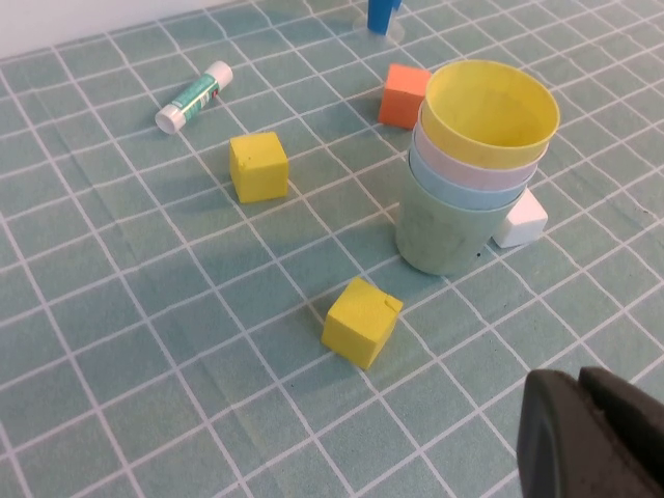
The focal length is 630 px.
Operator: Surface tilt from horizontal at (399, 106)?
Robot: 88 deg
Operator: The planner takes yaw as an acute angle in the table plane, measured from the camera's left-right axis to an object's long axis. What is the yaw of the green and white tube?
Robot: 60 deg
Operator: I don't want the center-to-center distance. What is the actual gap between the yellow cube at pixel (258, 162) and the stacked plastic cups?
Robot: 8 cm
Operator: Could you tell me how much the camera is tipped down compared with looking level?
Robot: 51 deg
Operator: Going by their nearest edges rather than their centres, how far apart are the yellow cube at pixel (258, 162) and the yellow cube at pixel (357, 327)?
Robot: 11 cm
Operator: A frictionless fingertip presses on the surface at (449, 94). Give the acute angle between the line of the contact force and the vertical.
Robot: 82 deg
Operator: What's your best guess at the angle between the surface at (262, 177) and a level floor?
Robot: 89 deg
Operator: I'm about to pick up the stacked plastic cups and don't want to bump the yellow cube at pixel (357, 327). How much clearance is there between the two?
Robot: 4 cm
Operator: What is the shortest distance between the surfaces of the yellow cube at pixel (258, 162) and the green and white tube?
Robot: 6 cm
